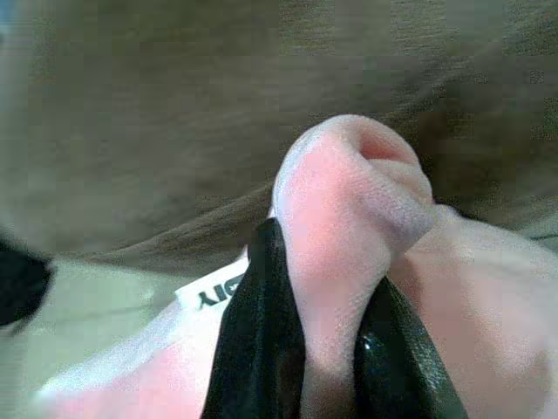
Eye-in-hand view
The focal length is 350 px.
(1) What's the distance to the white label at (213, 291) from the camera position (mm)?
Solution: Roughly 124 mm from the viewpoint.
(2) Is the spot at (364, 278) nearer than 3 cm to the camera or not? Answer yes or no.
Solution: no
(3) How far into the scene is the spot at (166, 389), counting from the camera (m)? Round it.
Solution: Roughly 0.12 m from the viewpoint.
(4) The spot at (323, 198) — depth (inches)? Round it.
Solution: 3 in.
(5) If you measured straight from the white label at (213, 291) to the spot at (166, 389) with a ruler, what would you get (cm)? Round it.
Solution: Roughly 3 cm.
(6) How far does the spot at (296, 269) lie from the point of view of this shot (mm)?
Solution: I'd say 66 mm.
